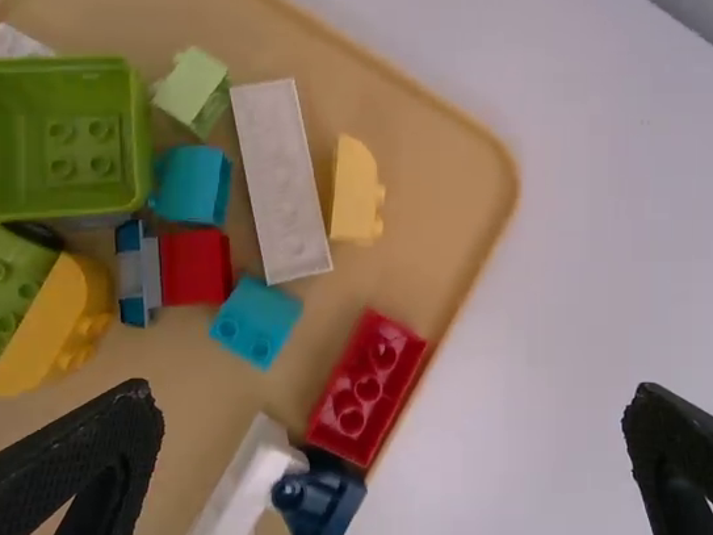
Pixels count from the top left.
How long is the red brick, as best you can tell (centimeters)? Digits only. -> 6.6
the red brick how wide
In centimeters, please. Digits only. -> 3.6
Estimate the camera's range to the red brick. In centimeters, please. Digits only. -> 23.7
